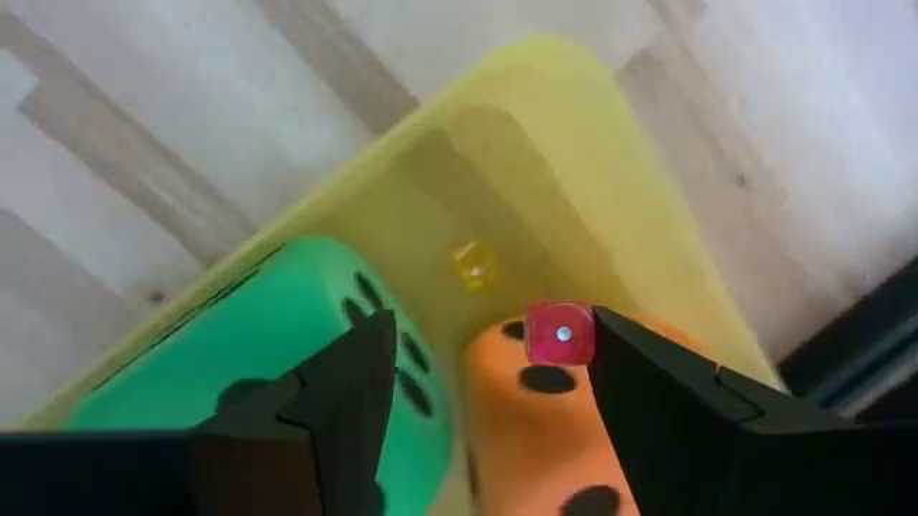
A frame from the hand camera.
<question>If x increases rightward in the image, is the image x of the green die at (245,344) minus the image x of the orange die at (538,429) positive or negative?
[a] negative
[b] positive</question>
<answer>a</answer>
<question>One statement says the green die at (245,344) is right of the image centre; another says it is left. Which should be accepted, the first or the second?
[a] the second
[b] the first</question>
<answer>a</answer>
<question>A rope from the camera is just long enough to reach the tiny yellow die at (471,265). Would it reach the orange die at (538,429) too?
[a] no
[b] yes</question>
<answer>b</answer>
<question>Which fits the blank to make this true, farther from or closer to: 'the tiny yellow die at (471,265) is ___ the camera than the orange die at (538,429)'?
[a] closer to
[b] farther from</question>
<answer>b</answer>
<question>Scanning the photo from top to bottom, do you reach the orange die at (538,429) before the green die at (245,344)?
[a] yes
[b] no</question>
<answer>b</answer>
